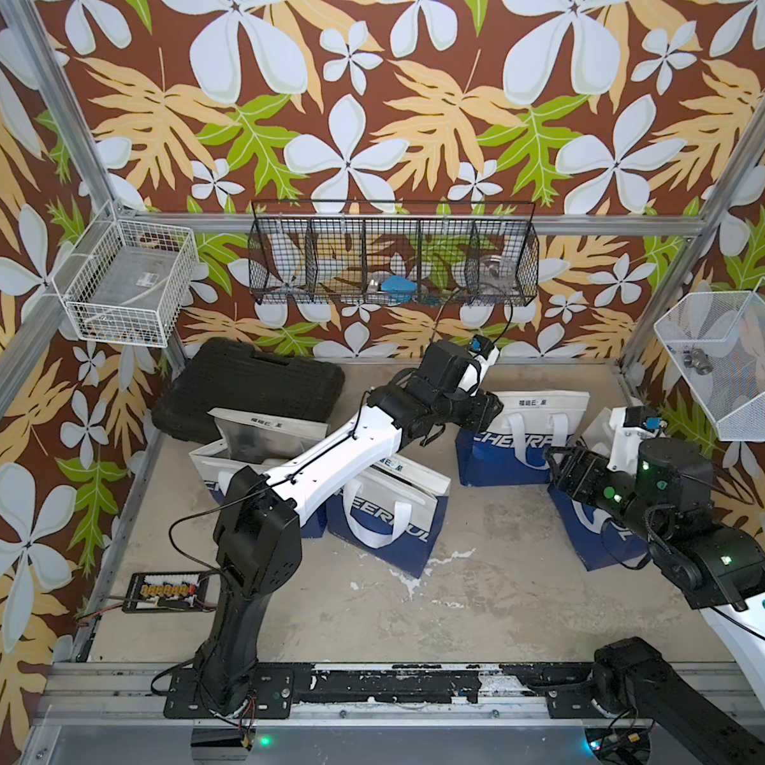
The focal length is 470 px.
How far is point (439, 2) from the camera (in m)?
0.69
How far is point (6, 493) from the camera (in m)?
0.67
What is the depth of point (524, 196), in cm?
92.2
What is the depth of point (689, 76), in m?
0.77
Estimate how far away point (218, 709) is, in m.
0.68
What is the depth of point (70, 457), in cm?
83.1
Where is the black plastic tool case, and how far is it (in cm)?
(222, 375), 112.2 cm
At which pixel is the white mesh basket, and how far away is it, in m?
(755, 369), 0.835 m
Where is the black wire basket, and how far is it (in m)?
(324, 253), 0.997 m
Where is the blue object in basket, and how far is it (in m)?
(398, 287), 0.966 m
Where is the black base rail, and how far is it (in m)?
(516, 690), 0.773 m
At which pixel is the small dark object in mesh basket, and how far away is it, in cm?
(697, 358), 86.4 cm
